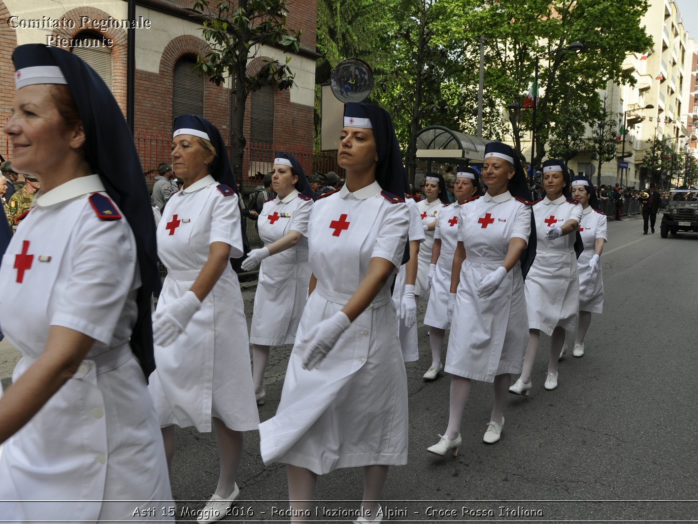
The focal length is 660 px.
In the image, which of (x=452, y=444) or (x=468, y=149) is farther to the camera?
(x=468, y=149)

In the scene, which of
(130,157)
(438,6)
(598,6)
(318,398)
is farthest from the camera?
(598,6)

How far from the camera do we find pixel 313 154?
66.1 ft

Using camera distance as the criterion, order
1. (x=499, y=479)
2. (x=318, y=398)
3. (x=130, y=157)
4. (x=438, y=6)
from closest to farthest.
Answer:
1. (x=130, y=157)
2. (x=318, y=398)
3. (x=499, y=479)
4. (x=438, y=6)

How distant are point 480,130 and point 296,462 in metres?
25.1

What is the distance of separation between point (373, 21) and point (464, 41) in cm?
476

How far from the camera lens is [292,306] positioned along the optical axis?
19.2 feet

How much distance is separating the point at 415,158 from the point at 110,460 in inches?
755

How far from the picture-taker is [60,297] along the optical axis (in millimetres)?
1683

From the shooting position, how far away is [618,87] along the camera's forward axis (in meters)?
62.1

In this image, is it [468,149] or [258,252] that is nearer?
[258,252]

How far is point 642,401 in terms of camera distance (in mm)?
5950

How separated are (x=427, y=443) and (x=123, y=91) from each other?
1309 centimetres

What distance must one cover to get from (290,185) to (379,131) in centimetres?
298

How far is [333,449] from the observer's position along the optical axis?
2.96m

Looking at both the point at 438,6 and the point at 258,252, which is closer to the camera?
the point at 258,252

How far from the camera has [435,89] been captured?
21533 mm

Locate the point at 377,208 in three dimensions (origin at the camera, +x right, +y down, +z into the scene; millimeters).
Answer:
(135, -254, 3116)

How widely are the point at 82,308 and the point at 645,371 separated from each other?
21.7ft

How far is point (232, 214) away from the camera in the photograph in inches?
141

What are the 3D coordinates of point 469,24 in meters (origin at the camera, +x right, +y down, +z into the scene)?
(5.71, -11.23, 31.19)

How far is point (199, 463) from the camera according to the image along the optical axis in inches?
166

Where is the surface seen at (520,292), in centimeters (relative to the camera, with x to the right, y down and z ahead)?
(125, 22, 483)
